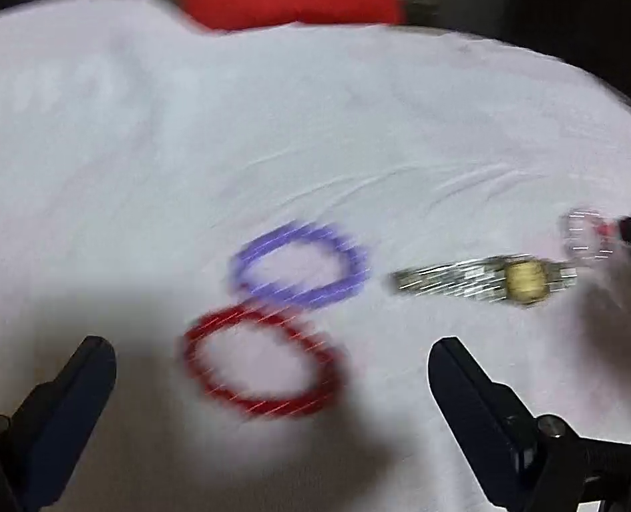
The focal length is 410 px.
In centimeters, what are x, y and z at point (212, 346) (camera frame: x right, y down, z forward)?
(-4.4, 4.0, 17.2)

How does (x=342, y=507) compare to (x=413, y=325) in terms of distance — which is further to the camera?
(x=413, y=325)

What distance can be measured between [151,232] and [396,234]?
0.441ft

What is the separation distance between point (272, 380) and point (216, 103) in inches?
9.73

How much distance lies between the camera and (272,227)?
21.9cm

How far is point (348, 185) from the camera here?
0.806ft

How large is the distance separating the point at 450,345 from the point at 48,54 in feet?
1.626

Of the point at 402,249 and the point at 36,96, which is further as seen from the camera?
the point at 36,96

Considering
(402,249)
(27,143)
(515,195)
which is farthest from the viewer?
(27,143)

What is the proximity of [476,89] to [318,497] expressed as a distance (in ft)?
1.265

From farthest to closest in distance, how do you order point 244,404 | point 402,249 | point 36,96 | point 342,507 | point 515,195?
point 36,96 → point 515,195 → point 402,249 → point 244,404 → point 342,507

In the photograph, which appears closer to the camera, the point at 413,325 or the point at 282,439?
the point at 282,439

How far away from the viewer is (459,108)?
334 millimetres

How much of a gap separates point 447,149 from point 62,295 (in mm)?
266

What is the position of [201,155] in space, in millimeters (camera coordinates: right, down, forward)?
(-77, -68, 264)

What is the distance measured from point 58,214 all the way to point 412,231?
0.215 m

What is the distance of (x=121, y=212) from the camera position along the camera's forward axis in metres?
0.224

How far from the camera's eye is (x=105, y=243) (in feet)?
0.677

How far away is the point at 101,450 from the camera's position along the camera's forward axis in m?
0.135

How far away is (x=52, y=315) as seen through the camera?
173 millimetres

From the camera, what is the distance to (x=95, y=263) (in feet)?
0.646

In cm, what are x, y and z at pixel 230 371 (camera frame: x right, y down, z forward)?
(-3.5, 4.9, 16.5)

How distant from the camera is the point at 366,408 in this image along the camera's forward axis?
0.157 m
